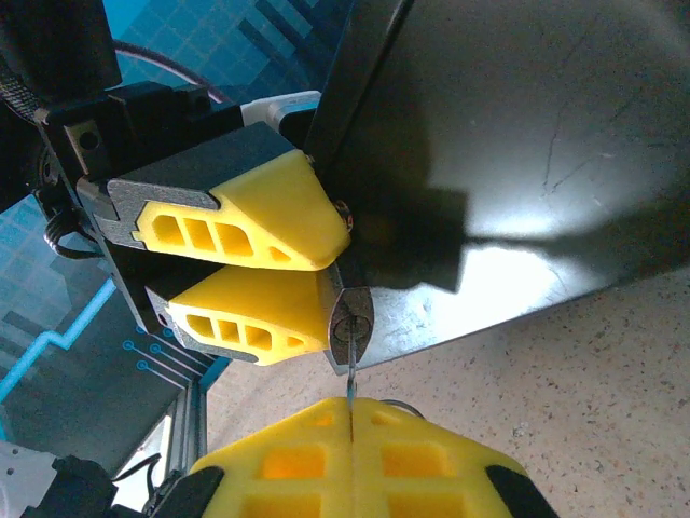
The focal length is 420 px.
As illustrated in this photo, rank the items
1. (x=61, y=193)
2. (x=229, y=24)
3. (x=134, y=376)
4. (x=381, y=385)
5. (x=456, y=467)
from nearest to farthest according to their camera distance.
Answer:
(x=456, y=467), (x=61, y=193), (x=381, y=385), (x=229, y=24), (x=134, y=376)

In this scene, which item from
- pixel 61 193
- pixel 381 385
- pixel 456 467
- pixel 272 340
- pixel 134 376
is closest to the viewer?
pixel 456 467

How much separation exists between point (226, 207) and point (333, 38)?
66.9 cm

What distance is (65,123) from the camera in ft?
0.446

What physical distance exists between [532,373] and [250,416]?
1.163 ft

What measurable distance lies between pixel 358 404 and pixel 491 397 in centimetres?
21.2

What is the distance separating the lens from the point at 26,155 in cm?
20.0

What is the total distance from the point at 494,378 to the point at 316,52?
0.604m

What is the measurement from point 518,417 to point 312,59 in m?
0.630

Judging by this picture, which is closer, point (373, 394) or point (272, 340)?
point (272, 340)

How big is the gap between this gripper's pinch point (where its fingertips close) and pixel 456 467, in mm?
34

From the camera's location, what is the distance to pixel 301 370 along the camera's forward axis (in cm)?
47.8

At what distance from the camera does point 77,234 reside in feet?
0.599

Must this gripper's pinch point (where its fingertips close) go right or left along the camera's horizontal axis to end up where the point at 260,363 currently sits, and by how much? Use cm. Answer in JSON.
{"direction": "left", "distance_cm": 3.4}

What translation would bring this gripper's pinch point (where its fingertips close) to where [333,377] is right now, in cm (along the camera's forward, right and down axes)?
(32.7, -1.4, 7.8)

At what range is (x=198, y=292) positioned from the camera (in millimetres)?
153

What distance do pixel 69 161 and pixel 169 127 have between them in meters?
0.035

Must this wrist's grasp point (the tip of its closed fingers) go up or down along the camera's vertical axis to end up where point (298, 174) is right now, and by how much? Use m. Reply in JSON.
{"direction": "up", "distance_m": 0.062}

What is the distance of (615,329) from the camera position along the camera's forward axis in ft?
0.771

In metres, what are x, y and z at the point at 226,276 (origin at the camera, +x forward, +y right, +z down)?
(0.155, -0.044, 0.005)

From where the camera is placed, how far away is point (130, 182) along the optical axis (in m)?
0.123

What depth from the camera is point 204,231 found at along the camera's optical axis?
13.1cm

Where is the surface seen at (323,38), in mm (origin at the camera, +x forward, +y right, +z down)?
(683, -37, -366)

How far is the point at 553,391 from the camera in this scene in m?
0.240

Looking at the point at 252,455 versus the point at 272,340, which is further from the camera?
the point at 272,340

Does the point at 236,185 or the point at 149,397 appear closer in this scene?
the point at 236,185

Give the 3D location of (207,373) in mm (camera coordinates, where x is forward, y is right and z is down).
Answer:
(747, -247, 196)
